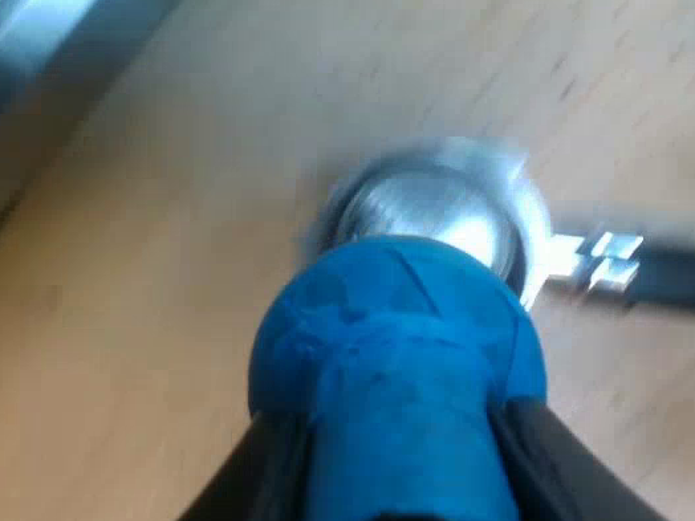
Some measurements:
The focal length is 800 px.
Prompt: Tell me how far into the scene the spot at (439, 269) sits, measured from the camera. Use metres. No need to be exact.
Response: 0.12 m

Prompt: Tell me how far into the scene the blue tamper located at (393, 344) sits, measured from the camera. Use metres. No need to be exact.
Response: 0.11 m

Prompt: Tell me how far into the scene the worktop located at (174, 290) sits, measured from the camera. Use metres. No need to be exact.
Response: 0.23 m

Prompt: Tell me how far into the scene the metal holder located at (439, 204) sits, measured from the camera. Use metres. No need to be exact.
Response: 0.22 m

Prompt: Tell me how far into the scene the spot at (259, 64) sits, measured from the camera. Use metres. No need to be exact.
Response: 0.23 m

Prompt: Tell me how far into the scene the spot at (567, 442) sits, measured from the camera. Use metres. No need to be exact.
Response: 0.10 m

